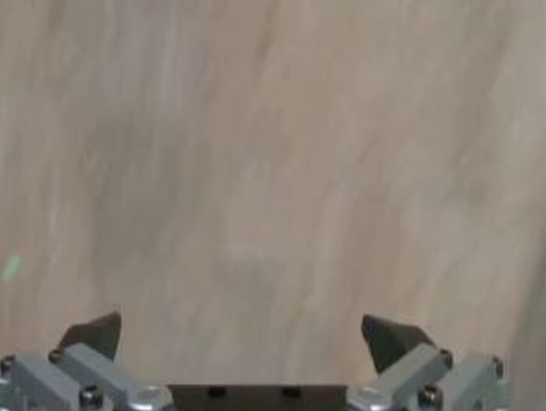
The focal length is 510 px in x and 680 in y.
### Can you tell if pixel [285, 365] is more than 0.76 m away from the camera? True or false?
False.

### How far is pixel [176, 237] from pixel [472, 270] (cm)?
About 20.9 cm.

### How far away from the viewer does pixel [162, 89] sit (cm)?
About 32.7 cm.

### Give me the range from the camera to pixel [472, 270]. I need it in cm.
About 37.6 cm.

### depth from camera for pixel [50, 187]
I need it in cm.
About 33.8 cm.

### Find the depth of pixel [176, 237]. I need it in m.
About 0.357 m.

